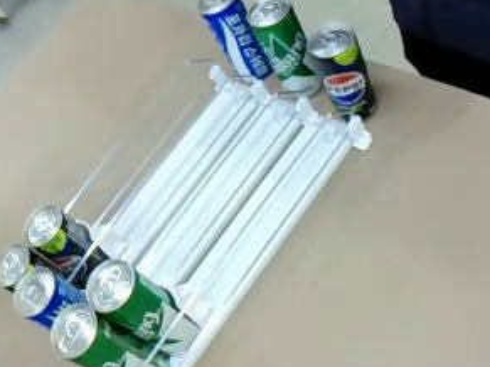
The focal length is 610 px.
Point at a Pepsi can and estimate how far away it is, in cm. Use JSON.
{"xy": [334, 49], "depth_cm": 61.0}
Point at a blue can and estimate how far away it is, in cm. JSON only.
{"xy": [221, 7], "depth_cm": 68.1}
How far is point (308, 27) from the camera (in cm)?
210.4
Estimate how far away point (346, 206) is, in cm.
64.7
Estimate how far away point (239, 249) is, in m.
0.657
